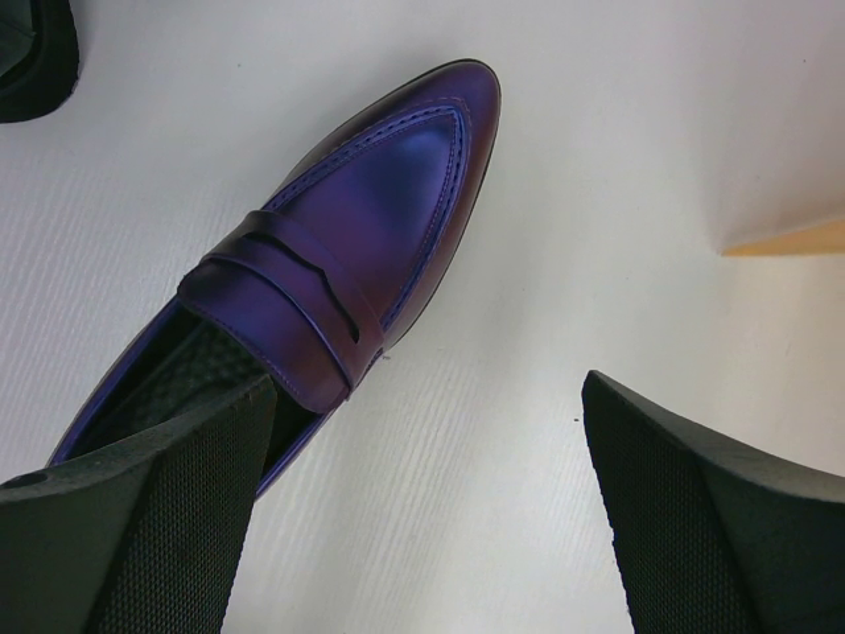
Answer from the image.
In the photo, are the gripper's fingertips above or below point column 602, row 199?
below

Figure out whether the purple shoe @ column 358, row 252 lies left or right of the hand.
left

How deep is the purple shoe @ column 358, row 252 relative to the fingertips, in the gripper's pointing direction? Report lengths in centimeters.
9.0 cm

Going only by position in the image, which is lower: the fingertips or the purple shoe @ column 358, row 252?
the fingertips

